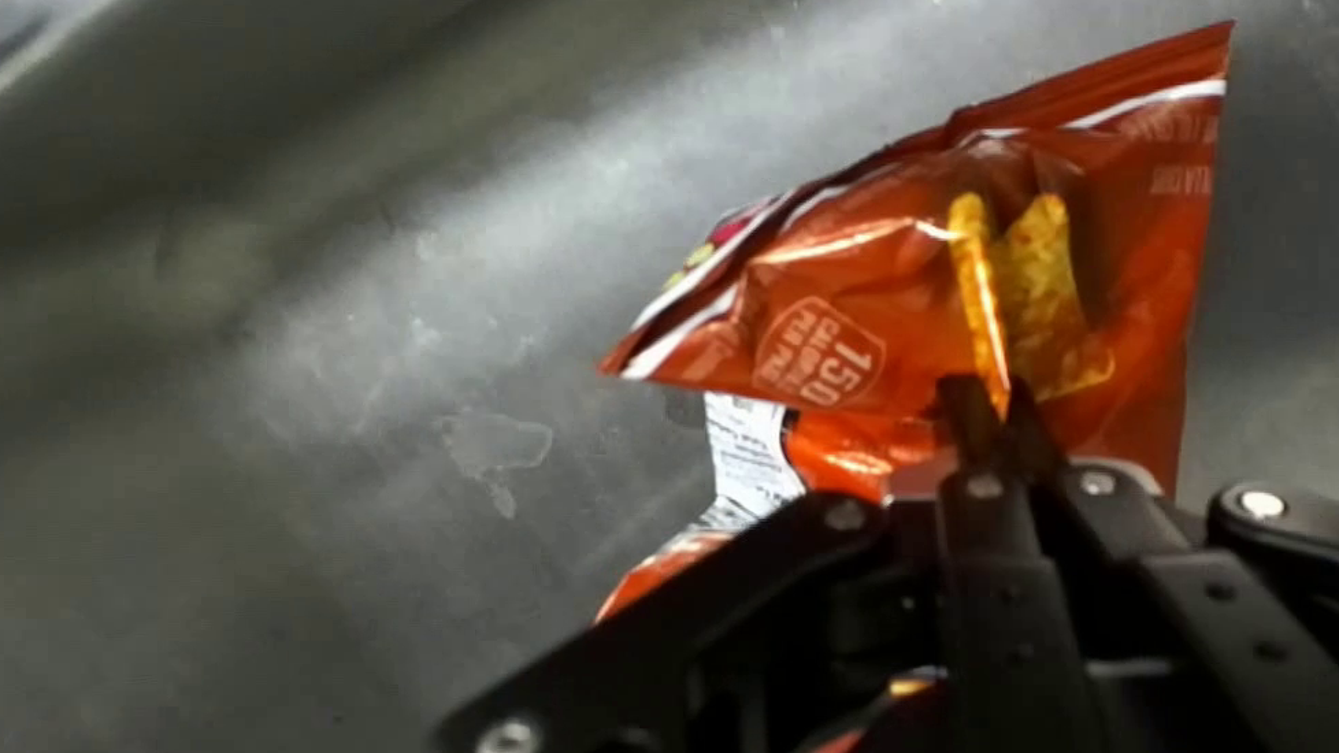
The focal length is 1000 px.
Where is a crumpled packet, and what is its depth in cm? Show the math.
Position in the image: (860, 263)
Edges: (682, 277), (1202, 255)
Size in the image = √((1202 − 682)² + (277 − 255)²) = 520 px
Actual size ≈ 8.4 cm
Distance from the camera = focal length × actual size ÷ size in the image = 1000 × 8.4 ÷ 520 = 16.2 cm
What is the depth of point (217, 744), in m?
0.25
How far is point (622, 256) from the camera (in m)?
0.28
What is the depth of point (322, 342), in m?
0.29
